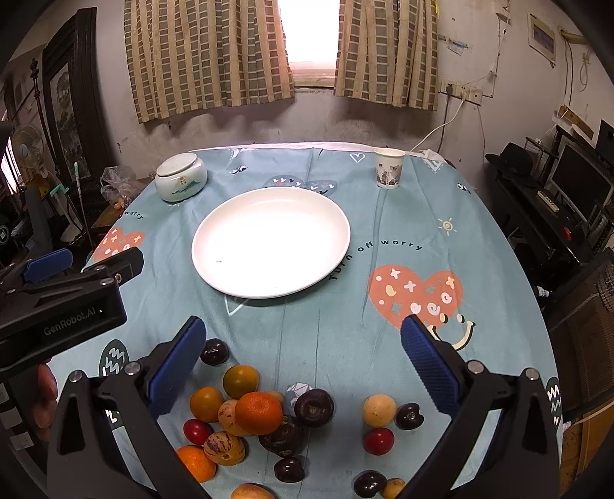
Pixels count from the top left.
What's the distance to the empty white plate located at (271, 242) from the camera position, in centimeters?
Its depth is about 39.0 cm.
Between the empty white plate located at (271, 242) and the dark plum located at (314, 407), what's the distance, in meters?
approx 0.264 m
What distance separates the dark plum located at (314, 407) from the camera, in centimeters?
The dark plum located at (314, 407) sits about 20.2 cm away.
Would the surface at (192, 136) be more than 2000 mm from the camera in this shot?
no
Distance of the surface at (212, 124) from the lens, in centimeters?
Depth: 105.5 cm.
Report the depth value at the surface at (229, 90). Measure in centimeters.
Roughly 79.9 cm from the viewpoint.
